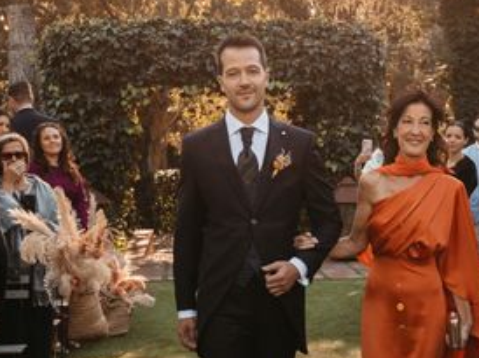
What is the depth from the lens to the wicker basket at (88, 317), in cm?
674.8
